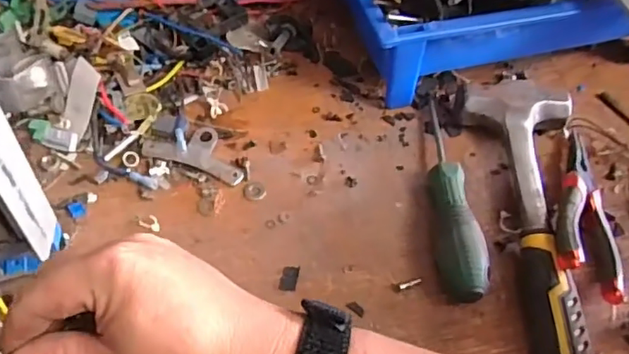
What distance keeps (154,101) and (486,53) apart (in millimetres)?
302

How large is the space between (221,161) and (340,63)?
16.0 cm

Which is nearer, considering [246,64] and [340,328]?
[340,328]

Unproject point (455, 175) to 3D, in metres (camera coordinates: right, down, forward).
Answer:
(0.109, -0.001, 0.430)

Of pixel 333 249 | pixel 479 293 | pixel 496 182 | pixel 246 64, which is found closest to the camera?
pixel 479 293

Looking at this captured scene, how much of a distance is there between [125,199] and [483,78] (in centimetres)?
34.4

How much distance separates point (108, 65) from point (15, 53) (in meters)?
0.085

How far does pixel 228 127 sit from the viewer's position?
0.474 metres

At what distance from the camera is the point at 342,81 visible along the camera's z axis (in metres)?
0.521

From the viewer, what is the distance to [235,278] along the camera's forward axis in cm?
39.7

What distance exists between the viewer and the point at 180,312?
0.226 meters

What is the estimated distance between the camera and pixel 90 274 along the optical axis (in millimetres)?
228

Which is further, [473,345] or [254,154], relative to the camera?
[254,154]

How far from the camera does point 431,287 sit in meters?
0.396

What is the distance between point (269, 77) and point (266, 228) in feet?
0.523

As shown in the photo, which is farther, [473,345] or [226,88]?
[226,88]

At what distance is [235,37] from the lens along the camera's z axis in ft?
1.747

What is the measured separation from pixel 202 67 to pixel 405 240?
24.7 cm

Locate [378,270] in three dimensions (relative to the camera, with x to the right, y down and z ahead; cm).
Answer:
(4.7, 6.8, 40.6)

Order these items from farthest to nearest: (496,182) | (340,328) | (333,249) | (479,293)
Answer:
(496,182)
(333,249)
(479,293)
(340,328)

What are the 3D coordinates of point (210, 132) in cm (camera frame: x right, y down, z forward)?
(-8.7, -3.8, 46.7)

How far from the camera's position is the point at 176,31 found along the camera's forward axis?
526mm

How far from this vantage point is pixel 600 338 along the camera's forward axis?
38.6 centimetres
